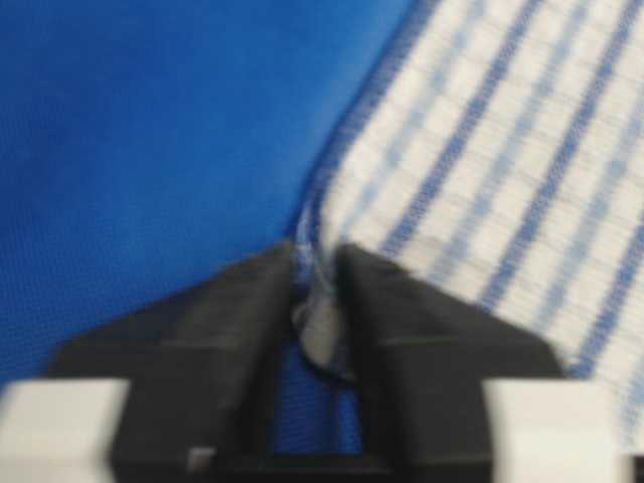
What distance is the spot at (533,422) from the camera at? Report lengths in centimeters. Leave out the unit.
9.1
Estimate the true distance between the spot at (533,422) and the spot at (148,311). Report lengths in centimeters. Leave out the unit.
6.8
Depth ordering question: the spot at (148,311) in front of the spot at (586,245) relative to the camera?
Yes.
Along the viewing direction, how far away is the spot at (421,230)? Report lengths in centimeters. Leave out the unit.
17.2
